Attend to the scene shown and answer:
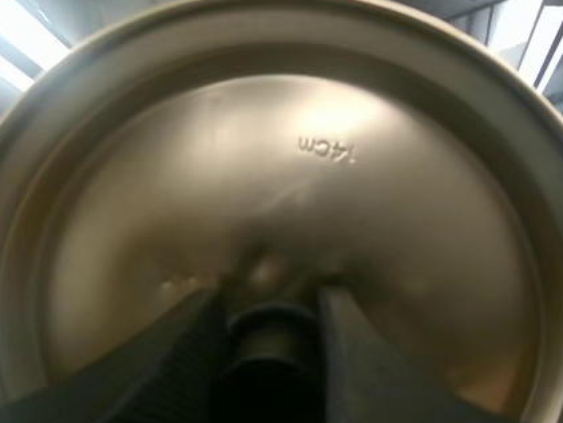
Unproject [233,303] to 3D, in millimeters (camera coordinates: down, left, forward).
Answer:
(25, 13, 143)

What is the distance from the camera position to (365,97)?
0.443ft

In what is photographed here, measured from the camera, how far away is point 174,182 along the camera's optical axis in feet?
0.47

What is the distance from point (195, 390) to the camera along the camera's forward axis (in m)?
0.10

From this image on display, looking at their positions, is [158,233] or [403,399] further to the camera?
[158,233]

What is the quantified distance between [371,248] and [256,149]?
40 mm

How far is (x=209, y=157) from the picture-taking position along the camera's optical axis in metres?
0.14

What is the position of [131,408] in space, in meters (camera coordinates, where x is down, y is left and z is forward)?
(0.028, 0.021, 0.078)

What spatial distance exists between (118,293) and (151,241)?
1.8 centimetres

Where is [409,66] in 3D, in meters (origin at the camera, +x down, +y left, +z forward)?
(-0.037, -0.033, 0.129)

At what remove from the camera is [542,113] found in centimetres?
12.2

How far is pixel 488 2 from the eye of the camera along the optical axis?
6.345 feet

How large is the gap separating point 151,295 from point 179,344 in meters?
0.05

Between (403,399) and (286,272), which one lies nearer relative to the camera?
(403,399)

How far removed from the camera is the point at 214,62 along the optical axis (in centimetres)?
13.7

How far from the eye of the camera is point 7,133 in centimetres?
13.8

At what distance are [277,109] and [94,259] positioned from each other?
0.213 feet

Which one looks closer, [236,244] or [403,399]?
[403,399]

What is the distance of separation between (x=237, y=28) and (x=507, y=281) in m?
0.10

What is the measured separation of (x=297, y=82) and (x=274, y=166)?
0.076 ft

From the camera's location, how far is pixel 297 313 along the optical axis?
0.434 feet
